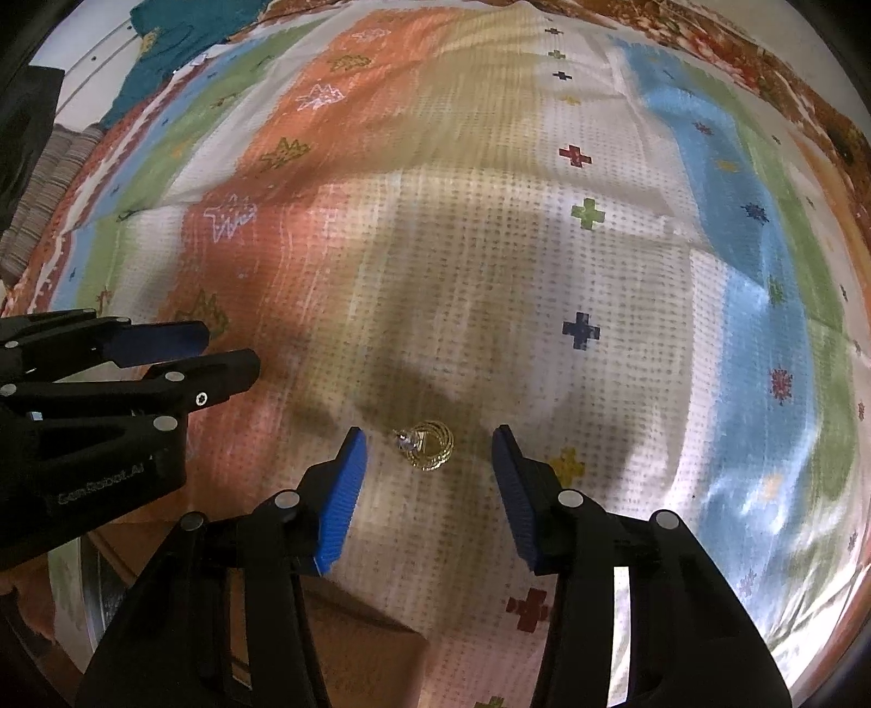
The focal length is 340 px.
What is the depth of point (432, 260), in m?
0.145
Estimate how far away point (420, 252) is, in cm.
14.7
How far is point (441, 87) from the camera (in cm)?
18.3
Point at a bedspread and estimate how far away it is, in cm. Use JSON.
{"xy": [603, 242], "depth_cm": 13.3}
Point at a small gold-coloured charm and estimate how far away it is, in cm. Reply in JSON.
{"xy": [424, 443], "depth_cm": 12.6}
